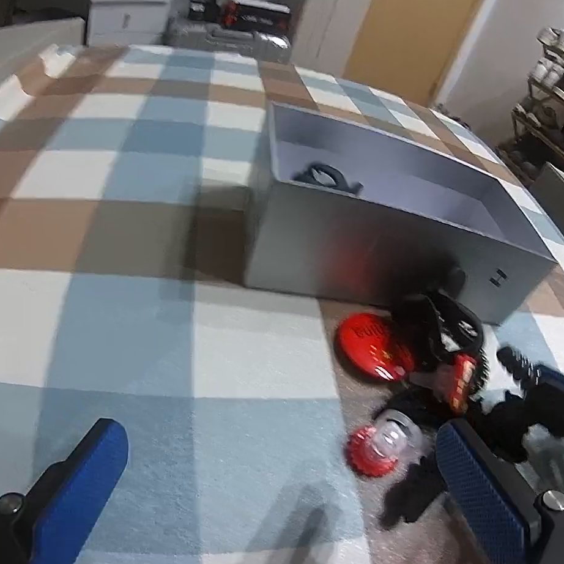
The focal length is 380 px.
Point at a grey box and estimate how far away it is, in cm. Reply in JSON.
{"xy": [459, 227], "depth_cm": 16.2}
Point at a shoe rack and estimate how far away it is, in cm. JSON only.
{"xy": [541, 95], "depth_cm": 123.9}
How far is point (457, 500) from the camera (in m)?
0.09
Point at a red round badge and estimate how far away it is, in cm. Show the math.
Pixel: (367, 341)
Edges: (350, 316), (397, 380)
Span in pixels = √((397 - 350)² + (380 - 316)²) = 79 px
Actual span ≈ 4.0 cm
Depth = focal length × actual span / span in pixels = 380 × 4.0 / 79 = 19.2 cm
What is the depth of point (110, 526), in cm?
10.6
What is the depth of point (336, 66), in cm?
141.0
